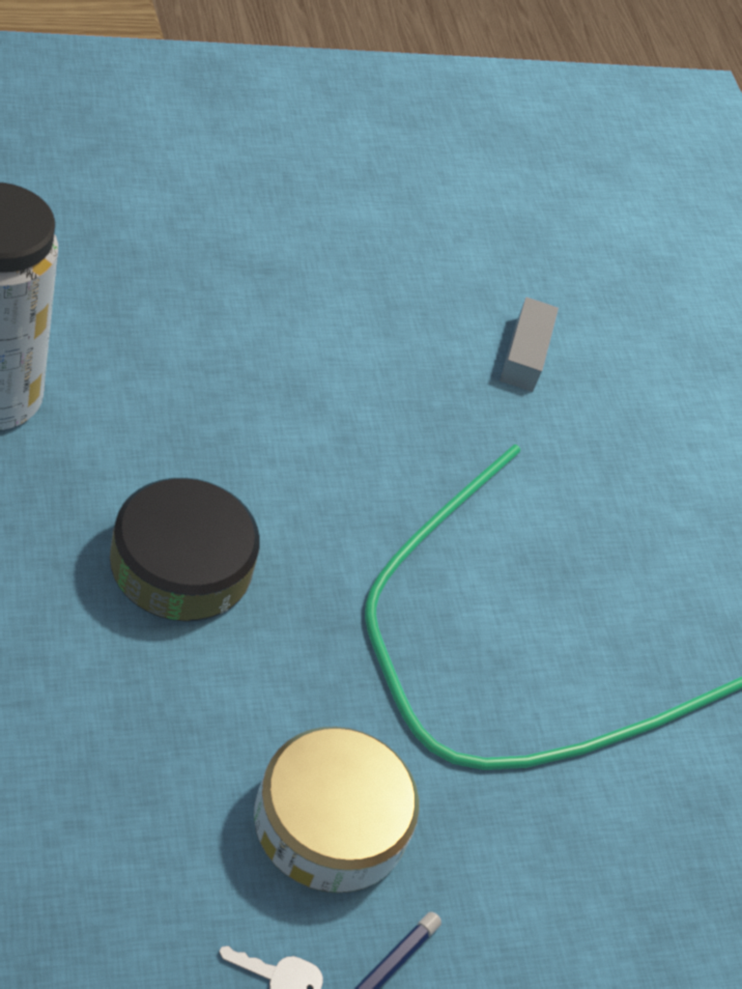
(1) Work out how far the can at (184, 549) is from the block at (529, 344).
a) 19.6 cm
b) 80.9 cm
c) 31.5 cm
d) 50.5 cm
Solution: c
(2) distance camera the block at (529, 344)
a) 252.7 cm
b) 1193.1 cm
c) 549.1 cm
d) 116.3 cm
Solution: d
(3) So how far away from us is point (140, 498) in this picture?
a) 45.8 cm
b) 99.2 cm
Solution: b
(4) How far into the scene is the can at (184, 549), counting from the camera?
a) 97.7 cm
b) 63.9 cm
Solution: a
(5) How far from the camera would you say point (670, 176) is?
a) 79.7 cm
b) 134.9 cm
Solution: b
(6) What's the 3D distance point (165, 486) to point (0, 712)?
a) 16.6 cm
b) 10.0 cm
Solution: a
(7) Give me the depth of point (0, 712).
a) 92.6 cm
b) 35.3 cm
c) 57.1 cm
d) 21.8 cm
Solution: a
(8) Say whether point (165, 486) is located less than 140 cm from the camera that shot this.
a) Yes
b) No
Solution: a
